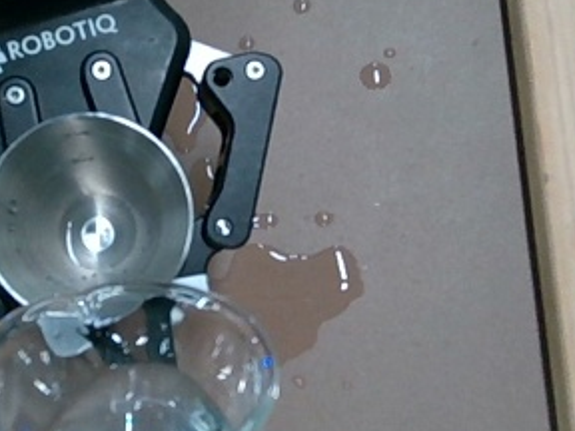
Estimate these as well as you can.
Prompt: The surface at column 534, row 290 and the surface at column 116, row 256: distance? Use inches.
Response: Around 7.4 in

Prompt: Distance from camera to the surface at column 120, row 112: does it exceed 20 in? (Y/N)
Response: N

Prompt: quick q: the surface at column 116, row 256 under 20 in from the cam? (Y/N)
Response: Y

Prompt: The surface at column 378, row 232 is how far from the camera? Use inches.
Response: Around 12.1 in

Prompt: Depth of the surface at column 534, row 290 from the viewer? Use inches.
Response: Around 12.2 in

